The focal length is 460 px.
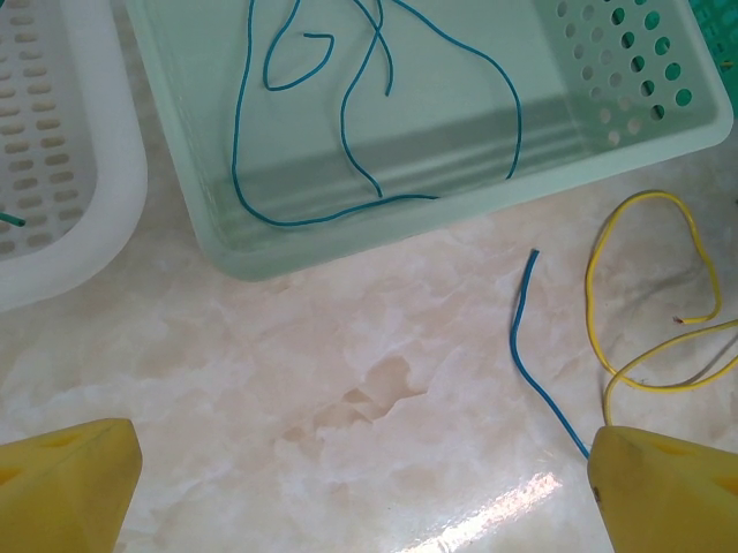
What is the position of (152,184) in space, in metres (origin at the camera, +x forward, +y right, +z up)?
(0.235, -0.109, 0.050)

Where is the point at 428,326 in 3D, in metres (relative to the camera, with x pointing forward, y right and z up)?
(0.255, 0.038, -0.026)

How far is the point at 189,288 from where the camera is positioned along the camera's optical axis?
0.760 feet

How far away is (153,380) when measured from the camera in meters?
0.222

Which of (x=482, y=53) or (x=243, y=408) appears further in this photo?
(x=482, y=53)

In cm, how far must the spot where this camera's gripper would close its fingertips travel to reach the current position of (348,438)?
15.1

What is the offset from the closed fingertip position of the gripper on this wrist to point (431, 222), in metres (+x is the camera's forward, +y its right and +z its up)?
(0.082, 0.026, 0.056)

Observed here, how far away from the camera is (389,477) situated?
238mm

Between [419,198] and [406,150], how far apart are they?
0.099 feet

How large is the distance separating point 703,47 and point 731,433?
0.232 metres

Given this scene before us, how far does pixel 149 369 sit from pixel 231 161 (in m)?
0.115

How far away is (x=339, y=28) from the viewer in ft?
0.882

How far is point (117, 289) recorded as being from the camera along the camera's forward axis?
224 millimetres

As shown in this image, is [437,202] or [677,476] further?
[437,202]

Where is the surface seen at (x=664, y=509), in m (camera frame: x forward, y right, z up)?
(0.073, 0.049, -0.037)

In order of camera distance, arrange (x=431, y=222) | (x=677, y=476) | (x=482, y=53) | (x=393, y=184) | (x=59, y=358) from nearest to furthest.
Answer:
1. (x=677, y=476)
2. (x=431, y=222)
3. (x=59, y=358)
4. (x=393, y=184)
5. (x=482, y=53)

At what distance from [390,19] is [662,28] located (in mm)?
148

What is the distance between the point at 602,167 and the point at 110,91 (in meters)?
0.190

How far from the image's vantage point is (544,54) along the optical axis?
29.7 cm

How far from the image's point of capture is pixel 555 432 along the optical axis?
261 millimetres

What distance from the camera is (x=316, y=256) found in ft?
0.539

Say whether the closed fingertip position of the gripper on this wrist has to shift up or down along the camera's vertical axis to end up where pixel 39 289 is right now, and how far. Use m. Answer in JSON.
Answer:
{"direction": "up", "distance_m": 0.032}

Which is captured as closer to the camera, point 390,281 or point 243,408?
point 243,408

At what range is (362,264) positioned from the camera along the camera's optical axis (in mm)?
253

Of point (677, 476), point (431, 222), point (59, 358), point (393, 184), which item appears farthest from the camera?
point (393, 184)

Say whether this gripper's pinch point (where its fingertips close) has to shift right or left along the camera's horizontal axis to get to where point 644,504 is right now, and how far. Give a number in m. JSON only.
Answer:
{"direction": "right", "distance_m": 0.048}
